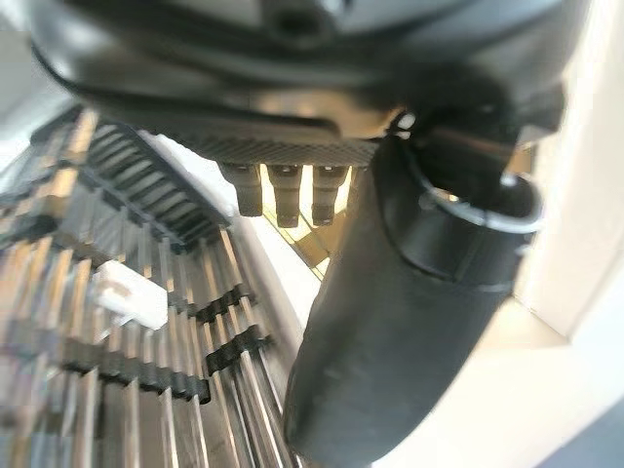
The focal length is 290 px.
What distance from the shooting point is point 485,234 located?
48 millimetres

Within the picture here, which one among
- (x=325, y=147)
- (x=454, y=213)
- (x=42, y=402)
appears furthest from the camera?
(x=42, y=402)

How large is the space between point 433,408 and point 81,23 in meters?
0.098

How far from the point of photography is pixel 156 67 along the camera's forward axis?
0.169 ft

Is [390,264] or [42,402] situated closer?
[390,264]

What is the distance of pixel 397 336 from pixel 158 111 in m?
0.066

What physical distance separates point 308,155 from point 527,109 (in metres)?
0.046

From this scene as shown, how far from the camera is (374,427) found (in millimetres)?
76

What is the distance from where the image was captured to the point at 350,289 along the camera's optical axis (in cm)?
6.3

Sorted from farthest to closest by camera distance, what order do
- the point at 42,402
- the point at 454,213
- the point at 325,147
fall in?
1. the point at 42,402
2. the point at 325,147
3. the point at 454,213

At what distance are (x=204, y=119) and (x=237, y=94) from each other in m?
0.011

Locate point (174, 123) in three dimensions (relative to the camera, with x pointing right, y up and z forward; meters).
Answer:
(-0.032, 0.026, 0.063)

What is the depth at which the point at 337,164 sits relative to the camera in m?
0.078

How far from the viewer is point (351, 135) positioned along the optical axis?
2.41 inches

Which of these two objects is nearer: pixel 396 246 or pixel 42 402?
pixel 396 246

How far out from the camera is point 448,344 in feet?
0.201

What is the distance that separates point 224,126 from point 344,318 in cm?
5.0

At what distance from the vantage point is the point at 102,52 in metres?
0.046

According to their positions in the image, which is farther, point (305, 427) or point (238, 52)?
point (305, 427)

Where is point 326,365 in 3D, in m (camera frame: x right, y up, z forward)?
(0.000, -0.029, 0.074)

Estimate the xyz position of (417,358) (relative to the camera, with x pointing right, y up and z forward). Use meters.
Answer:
(0.020, -0.024, 0.064)

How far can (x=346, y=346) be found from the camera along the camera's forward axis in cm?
6.8
